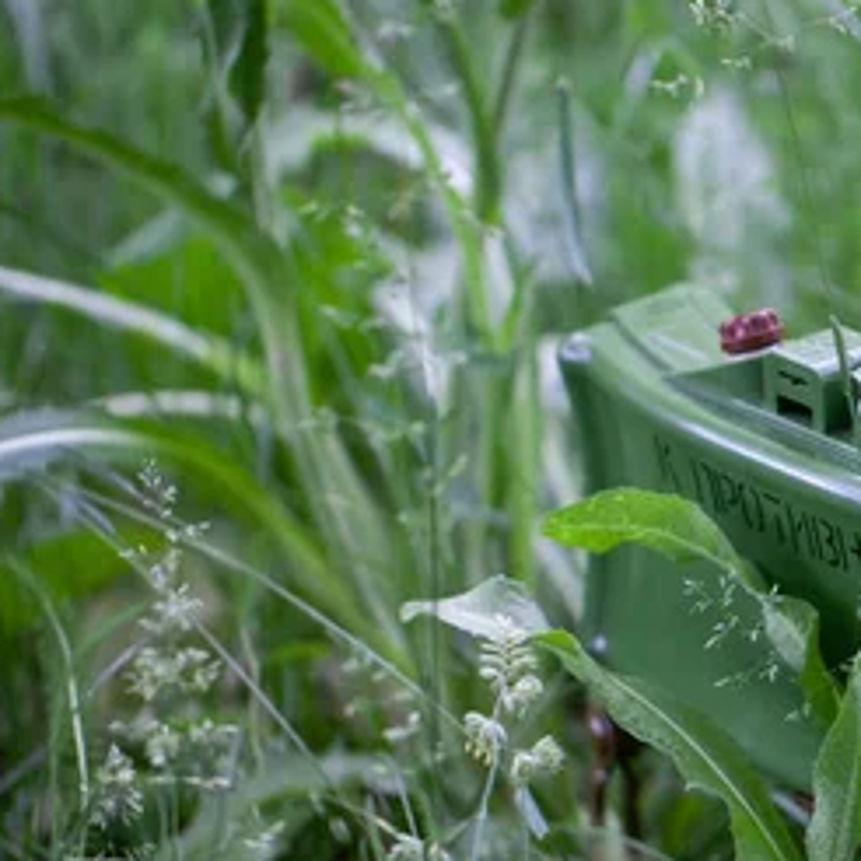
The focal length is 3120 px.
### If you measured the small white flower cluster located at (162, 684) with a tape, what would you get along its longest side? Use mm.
97 mm

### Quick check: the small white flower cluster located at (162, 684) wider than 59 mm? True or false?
False

